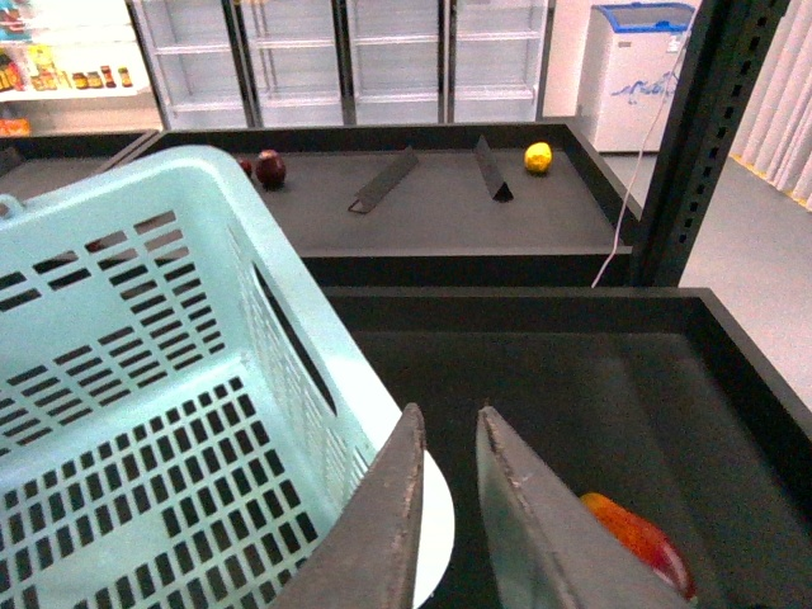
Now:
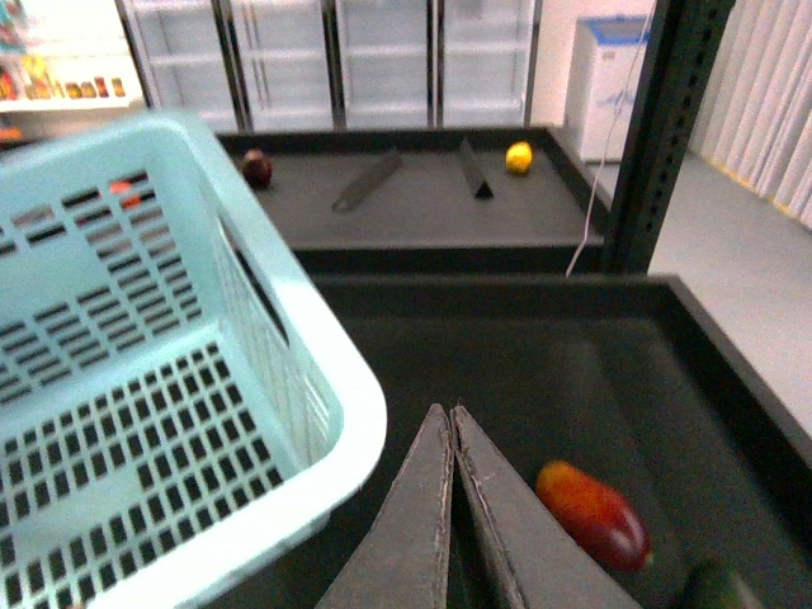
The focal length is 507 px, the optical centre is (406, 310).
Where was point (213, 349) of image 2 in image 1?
[236, 382]
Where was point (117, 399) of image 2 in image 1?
[139, 437]
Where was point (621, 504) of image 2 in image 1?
[662, 543]
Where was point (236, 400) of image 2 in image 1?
[262, 438]
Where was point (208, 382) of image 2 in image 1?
[233, 419]
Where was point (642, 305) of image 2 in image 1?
[672, 318]
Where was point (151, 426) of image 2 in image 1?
[175, 467]
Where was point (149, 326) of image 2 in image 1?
[171, 362]
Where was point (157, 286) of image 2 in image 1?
[181, 323]
